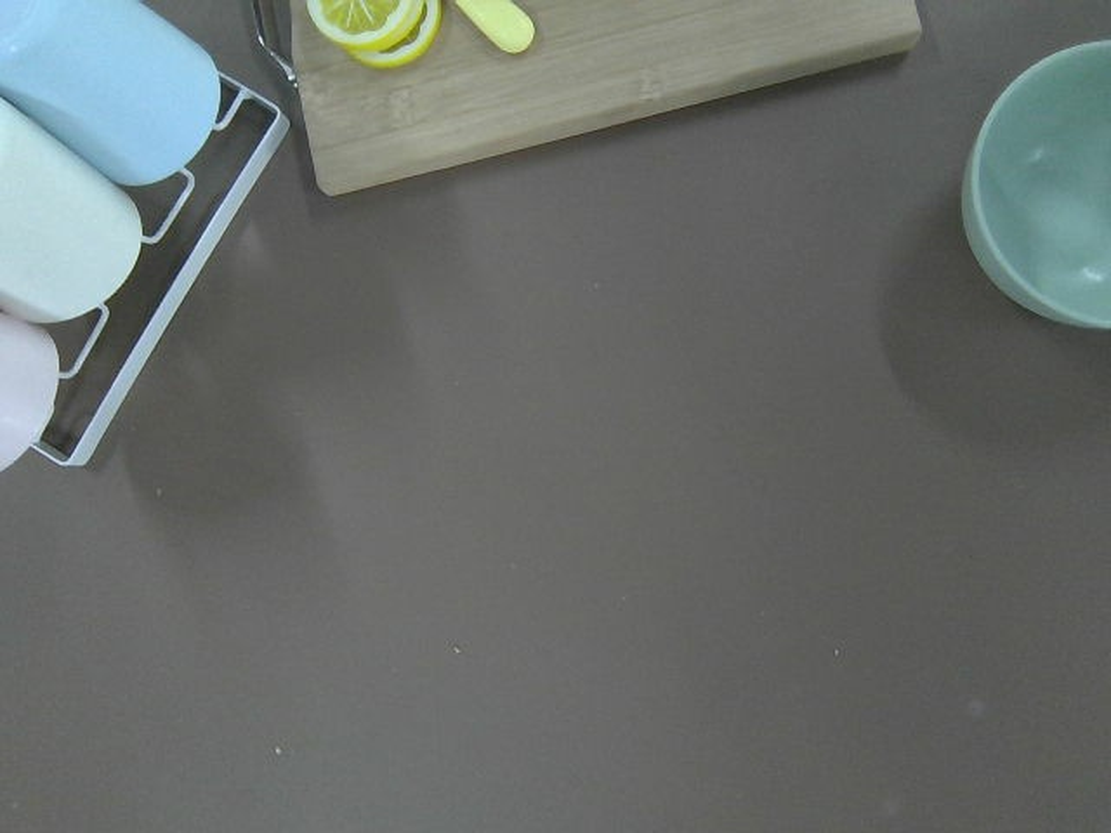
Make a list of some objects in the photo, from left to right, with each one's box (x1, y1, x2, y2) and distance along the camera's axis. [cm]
blue cup: [0, 0, 220, 186]; 33.6 cm
white cup: [0, 99, 142, 323]; 34.7 cm
white cup: [0, 312, 59, 470]; 34.2 cm
white dish rack: [33, 75, 290, 467]; 46.0 cm
wooden cutting board: [290, 0, 920, 194]; 43.3 cm
lemon slice: [349, 0, 443, 69]; 43.2 cm
blue cup: [962, 42, 1111, 328]; 42.5 cm

